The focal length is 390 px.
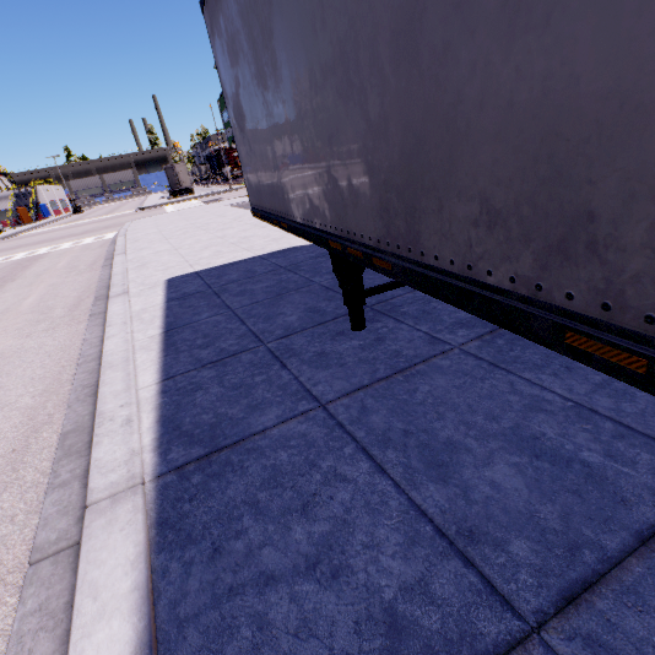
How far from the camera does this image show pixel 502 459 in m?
2.07

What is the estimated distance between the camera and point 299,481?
2168 millimetres

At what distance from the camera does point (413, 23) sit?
1589 mm

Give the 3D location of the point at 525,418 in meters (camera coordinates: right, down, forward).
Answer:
(1.18, 0.55, 2.32)

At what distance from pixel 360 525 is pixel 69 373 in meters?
4.55

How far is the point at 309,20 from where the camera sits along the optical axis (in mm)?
2452

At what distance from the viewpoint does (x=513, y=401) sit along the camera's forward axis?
2.48 meters

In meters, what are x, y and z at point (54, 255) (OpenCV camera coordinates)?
(-11.56, -2.98, 16.76)

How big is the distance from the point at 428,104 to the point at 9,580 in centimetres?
332

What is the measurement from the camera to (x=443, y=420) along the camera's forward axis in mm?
2438

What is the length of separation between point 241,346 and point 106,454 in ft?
5.40

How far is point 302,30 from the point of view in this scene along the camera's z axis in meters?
2.59

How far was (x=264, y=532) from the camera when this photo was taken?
1.89 meters

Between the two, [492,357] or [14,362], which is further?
[14,362]

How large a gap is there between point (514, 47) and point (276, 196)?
11.9 ft

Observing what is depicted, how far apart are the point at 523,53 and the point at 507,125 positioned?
187 mm

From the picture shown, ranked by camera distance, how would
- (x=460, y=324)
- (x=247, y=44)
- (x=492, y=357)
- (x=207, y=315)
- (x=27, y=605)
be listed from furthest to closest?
(x=207, y=315), (x=247, y=44), (x=460, y=324), (x=492, y=357), (x=27, y=605)

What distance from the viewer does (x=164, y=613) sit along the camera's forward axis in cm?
160

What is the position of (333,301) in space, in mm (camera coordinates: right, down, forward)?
(65, -303, 4791)

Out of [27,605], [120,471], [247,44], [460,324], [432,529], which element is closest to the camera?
[432,529]

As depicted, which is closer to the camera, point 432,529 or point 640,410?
point 432,529

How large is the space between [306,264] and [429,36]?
17.1ft

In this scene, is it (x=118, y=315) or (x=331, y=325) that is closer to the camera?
(x=331, y=325)
